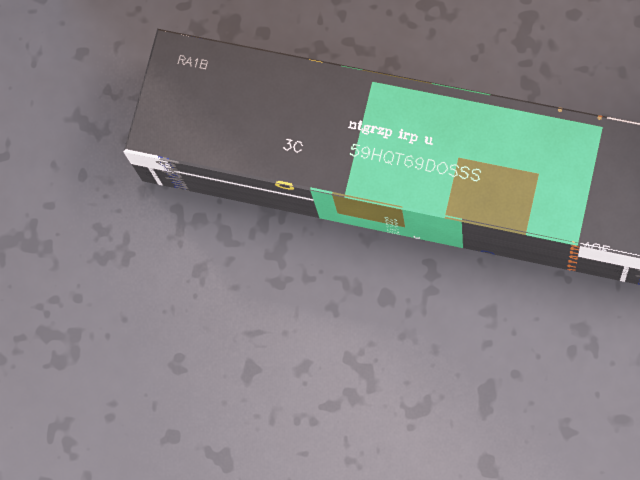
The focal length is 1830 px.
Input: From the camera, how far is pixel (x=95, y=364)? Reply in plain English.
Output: Pixel (x=95, y=364) appears at a camera distance of 616 millimeters.
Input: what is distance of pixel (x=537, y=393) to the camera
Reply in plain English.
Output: Pixel (x=537, y=393) appears at a camera distance of 601 millimeters.
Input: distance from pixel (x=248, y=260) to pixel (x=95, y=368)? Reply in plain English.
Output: The 3D distance between pixel (x=248, y=260) and pixel (x=95, y=368) comes to 63 millimeters.
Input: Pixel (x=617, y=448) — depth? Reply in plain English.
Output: Pixel (x=617, y=448) is at a depth of 594 millimeters.
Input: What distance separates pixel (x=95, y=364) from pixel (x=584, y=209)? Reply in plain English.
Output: The segment joining pixel (x=95, y=364) and pixel (x=584, y=209) has a length of 171 millimeters.
